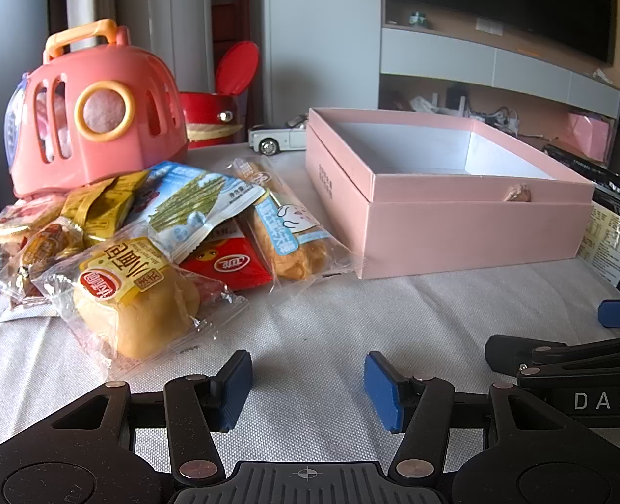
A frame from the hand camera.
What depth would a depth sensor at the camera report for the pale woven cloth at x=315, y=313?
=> 19.6cm
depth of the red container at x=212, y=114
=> 90.8cm
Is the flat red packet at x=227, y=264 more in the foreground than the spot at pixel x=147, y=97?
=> yes
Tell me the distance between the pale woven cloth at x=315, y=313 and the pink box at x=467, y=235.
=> 10.8cm
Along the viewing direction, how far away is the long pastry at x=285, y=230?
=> 21.5cm
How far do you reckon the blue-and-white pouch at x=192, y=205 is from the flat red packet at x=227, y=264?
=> 5.3cm
